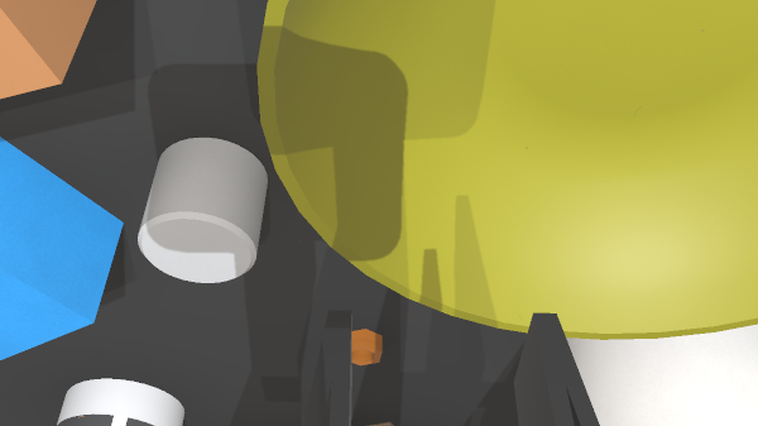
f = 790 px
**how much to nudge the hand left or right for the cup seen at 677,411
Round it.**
Right: 7cm

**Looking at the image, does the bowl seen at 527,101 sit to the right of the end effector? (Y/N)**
Y

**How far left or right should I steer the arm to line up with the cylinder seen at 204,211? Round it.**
Left: 5cm

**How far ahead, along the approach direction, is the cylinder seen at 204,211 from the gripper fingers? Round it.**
About 7cm

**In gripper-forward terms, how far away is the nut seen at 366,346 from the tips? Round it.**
About 9cm

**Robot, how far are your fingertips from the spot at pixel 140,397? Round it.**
About 23cm

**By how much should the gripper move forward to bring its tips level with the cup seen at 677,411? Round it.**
About 4cm

